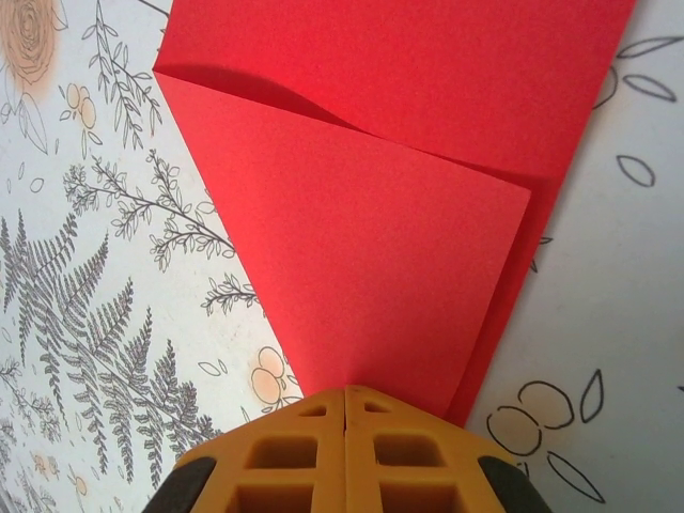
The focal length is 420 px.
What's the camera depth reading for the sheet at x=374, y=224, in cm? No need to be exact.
8 cm

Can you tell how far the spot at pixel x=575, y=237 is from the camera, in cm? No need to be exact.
7 cm

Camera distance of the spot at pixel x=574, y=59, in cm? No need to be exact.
6 cm

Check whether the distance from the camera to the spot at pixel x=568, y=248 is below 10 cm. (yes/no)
yes

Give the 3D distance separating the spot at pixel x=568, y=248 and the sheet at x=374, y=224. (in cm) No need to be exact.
3 cm

